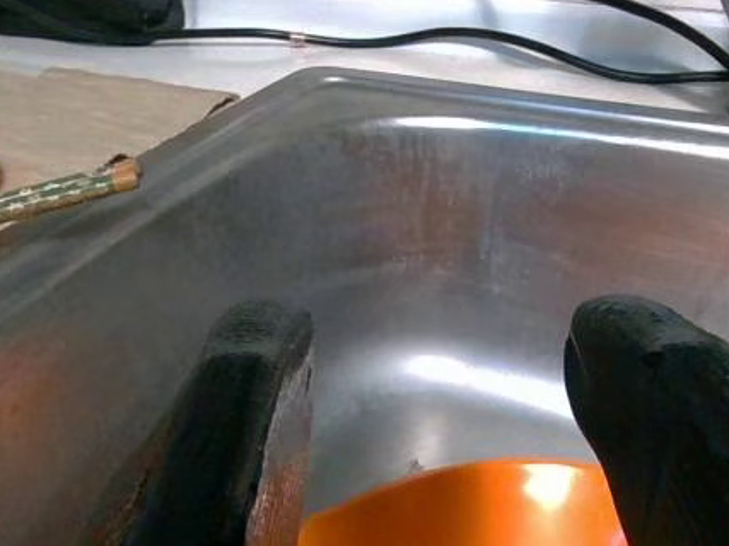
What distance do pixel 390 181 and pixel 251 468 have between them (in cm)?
30.8

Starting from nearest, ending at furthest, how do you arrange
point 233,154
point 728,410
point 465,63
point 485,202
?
point 728,410
point 233,154
point 485,202
point 465,63

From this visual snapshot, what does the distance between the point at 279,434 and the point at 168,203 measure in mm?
230

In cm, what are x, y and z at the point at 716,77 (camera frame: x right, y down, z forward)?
(19.3, -10.7, 36.5)

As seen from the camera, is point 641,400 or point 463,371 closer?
point 641,400

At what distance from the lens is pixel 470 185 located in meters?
0.361

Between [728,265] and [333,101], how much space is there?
0.718 ft

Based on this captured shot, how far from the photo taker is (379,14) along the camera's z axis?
0.451 metres

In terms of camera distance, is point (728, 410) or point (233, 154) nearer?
point (728, 410)

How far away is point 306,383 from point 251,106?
11.66 inches

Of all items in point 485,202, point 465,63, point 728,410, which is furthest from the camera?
point 465,63

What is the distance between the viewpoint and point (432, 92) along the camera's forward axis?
374mm

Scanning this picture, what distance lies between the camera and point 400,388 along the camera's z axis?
1.334 ft

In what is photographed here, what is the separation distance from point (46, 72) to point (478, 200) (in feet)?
0.912

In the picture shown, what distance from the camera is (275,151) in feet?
1.095

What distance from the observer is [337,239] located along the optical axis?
14.53 inches

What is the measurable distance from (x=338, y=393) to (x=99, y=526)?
1.116 ft

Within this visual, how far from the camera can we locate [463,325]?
40.2cm

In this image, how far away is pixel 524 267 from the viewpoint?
37.3 centimetres

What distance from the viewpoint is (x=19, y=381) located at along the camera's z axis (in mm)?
232

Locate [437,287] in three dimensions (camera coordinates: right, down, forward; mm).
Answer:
(42, 8, 394)

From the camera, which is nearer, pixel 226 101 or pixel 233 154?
pixel 233 154

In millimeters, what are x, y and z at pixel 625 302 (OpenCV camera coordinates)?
(35, 4, 91)
